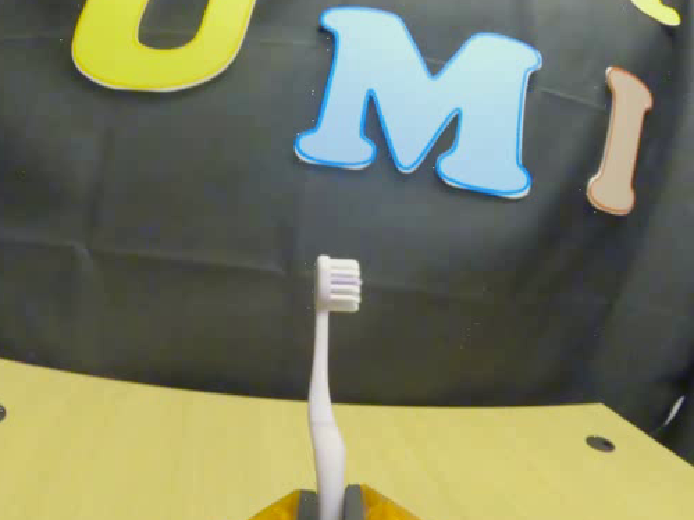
**Question:** Give me the range from the camera to pixel (x=60, y=170).
a) 15.8 centimeters
b) 31.0 centimeters
c) 60.6 centimeters
d) 8.1 centimeters
**Answer:** c

**Question:** So how far away from us is pixel (x=493, y=193) in this picture?
a) 46.4 centimeters
b) 134.9 centimeters
c) 79.1 centimeters
**Answer:** c

**Question:** distance from camera to pixel (x=348, y=387)?
a) 53.6 centimeters
b) 76.2 centimeters
**Answer:** b

